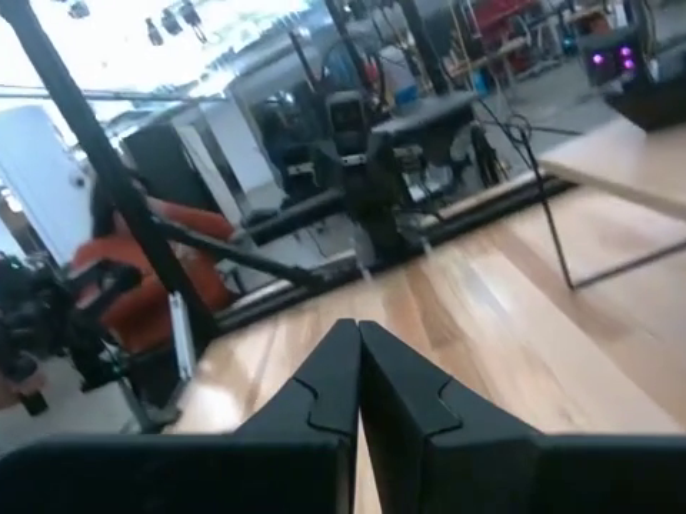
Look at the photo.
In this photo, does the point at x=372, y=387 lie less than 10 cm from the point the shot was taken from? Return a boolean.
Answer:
true
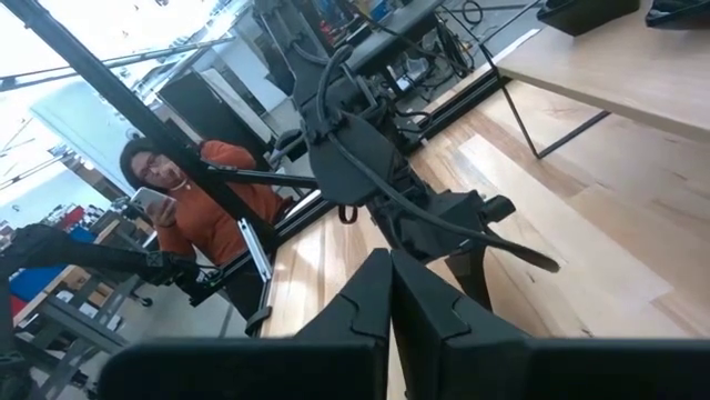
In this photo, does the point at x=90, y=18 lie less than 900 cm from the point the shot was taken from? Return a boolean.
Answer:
true
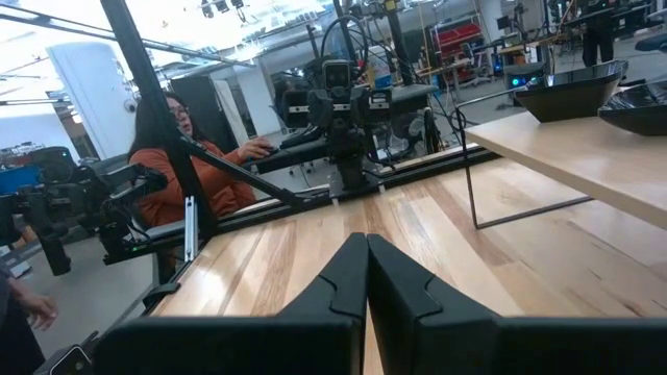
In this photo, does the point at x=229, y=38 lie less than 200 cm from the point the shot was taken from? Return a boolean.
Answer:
false
